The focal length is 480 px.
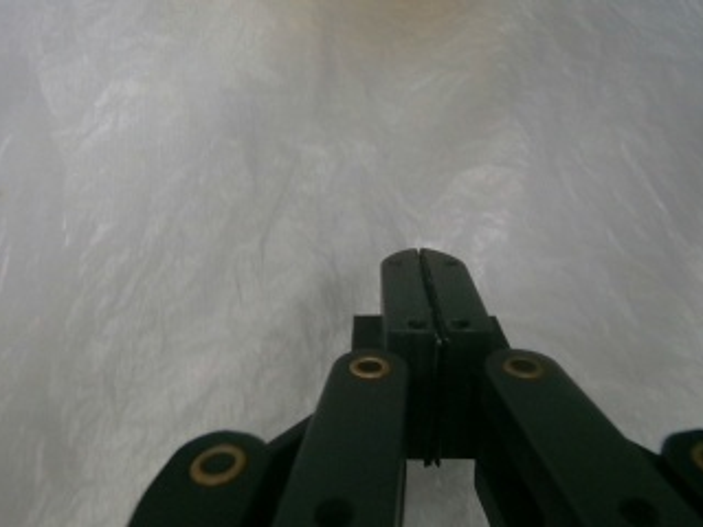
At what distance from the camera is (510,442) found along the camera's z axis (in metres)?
0.062

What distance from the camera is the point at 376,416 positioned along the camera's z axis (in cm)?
6.2

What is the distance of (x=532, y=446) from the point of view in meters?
0.056

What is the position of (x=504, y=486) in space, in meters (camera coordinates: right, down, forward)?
(0.022, 0.032, 0.068)

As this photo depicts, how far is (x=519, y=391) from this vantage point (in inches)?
2.61

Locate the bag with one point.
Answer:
(176, 220)

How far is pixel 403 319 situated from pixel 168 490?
0.045 meters

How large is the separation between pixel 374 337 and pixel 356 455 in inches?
1.39

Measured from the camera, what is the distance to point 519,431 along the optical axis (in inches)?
2.34

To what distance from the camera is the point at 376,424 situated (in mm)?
61

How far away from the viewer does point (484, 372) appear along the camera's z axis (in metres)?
0.072

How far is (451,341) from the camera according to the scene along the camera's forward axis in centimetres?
7.8

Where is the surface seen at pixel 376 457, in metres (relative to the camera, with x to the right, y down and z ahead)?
(0.003, 0.023, 0.055)
